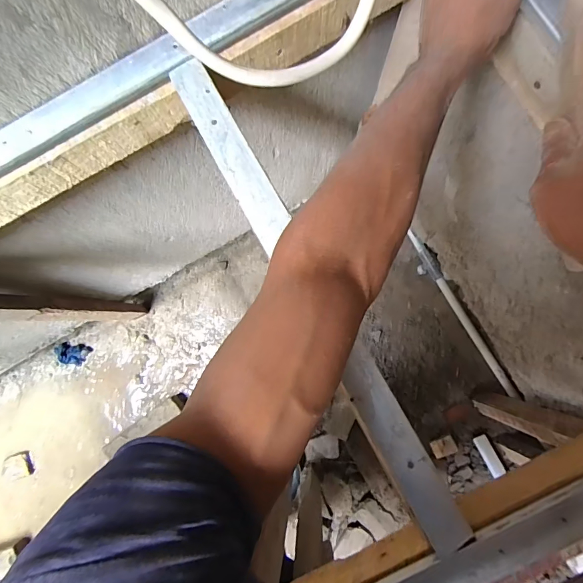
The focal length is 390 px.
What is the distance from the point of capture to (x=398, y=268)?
1.217m

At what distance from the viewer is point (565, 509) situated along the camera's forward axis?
12.94 inches

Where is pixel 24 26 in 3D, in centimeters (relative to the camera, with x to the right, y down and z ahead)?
(-22.4, -22.2, 31.6)

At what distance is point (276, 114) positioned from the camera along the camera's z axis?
642 millimetres

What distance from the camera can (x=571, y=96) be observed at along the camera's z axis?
0.317 m

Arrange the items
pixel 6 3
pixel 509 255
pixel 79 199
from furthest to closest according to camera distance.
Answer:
pixel 509 255, pixel 79 199, pixel 6 3

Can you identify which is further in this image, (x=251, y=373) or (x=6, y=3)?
(x=6, y=3)

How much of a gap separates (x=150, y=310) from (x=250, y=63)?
3.437 ft

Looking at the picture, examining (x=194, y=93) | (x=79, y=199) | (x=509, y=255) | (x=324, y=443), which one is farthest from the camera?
(x=324, y=443)

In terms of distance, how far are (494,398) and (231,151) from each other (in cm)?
103.4

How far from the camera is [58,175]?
0.430m

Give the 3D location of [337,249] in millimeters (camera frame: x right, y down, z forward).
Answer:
(33, -31, 285)

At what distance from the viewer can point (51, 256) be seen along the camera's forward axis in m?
0.704

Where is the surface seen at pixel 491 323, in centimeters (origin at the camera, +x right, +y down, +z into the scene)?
(47.1, 7.5, 92.6)

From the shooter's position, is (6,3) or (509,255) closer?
(6,3)

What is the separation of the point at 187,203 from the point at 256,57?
0.397 meters

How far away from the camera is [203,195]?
77.4 centimetres

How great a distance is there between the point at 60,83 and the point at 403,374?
3.576 ft

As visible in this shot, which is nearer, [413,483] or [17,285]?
[413,483]

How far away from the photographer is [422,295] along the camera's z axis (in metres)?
1.213

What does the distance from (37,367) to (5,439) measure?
1.042ft

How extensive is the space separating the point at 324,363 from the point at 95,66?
1.240 feet

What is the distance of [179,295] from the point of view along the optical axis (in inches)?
51.19
